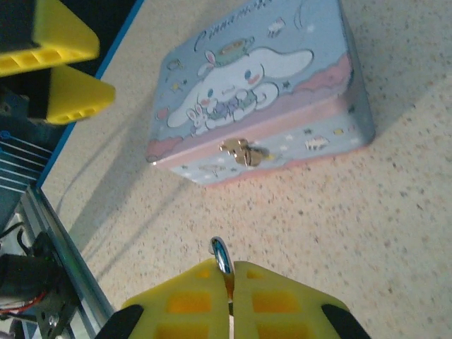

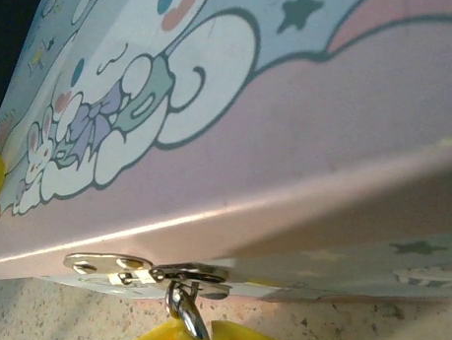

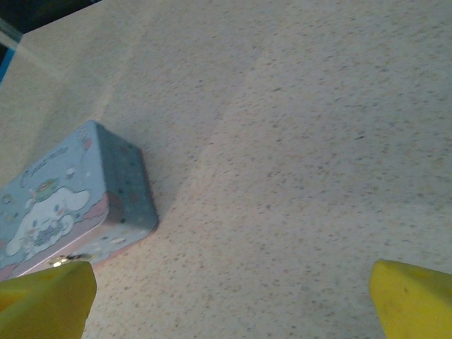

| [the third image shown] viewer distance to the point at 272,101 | 0.30 metres |
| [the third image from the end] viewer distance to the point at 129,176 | 0.39 metres |
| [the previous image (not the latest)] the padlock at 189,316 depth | 0.08 metres |
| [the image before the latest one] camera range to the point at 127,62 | 0.07 metres |
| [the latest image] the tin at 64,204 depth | 0.28 metres |
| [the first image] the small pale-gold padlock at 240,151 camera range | 0.21 metres |
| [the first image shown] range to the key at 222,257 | 0.09 metres |
